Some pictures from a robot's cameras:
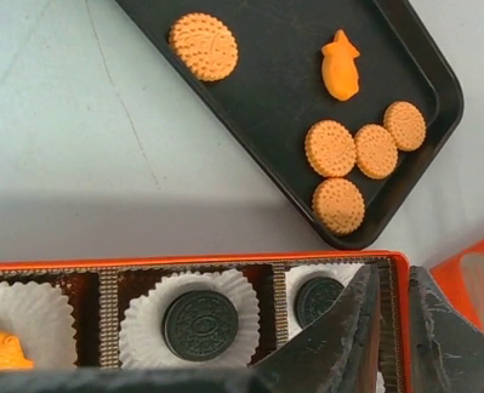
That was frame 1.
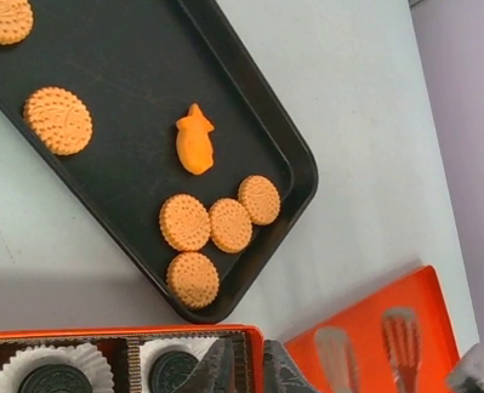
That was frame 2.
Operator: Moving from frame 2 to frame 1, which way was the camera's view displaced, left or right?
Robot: left
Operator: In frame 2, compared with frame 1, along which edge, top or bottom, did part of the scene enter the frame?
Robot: top
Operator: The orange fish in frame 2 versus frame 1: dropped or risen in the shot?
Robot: dropped
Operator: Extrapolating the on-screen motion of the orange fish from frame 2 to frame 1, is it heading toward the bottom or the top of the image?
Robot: the top
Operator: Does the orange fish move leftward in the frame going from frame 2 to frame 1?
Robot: no
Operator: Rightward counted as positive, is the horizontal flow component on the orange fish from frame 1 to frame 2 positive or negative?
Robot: negative
